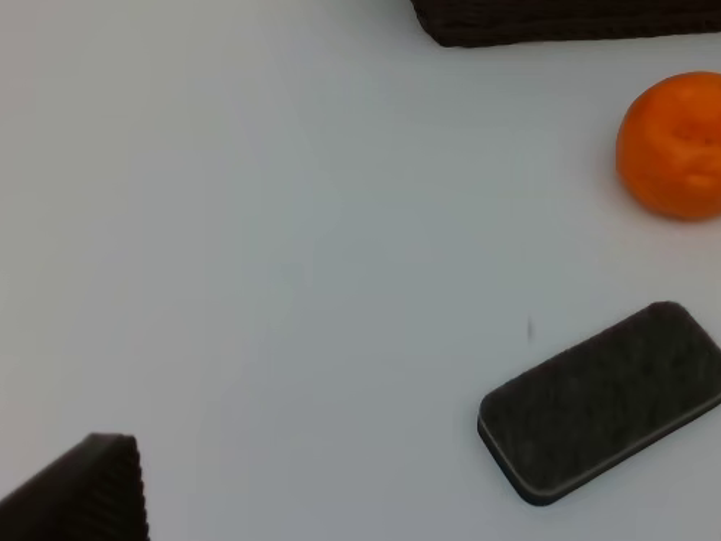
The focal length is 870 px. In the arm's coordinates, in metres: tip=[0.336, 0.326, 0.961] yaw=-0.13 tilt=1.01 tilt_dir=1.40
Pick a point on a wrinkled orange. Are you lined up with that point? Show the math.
Wrinkled orange: pixel (694, 146)
Spot straight below the gripper: below the image
Offset right in the image ~ 0.144 m
Offset up in the image ~ 0.231 m
Image right, in the arm's axes = (cos(yaw), sin(yaw)) = (cos(-0.13), sin(-0.13)) = (0.992, -0.130)
Image up, in the arm's axes = (-sin(yaw), cos(yaw)) = (0.130, 0.992)
Move = offset right * image right + offset up * image up = 0.144 * (0.992, -0.130) + 0.231 * (0.130, 0.992) = (0.173, 0.210) m
Goal = tip + move = (0.336, 0.326) + (0.173, 0.210) = (0.509, 0.536) m
Distance to move = sqrt(0.173**2 + 0.210**2) = 0.272 m
Lined up (within 0.02 m)? 0.272 >= 0.02, so no
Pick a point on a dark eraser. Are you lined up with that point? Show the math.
Dark eraser: pixel (607, 398)
Spot straight below the gripper: below the image
Offset right in the image ~ 0.095 m
Offset up in the image ~ 0.114 m
Image right, in the arm's axes = (cos(yaw), sin(yaw)) = (cos(-0.13), sin(-0.13)) = (0.992, -0.130)
Image up, in the arm's axes = (-sin(yaw), cos(yaw)) = (0.130, 0.992)
Move = offset right * image right + offset up * image up = 0.095 * (0.992, -0.130) + 0.114 * (0.130, 0.992) = (0.109, 0.101) m
Goal = tip + move = (0.336, 0.326) + (0.109, 0.101) = (0.445, 0.427) m
Distance to move = sqrt(0.109**2 + 0.101**2) = 0.149 m
Lined up (within 0.02 m)? 0.149 >= 0.02, so no
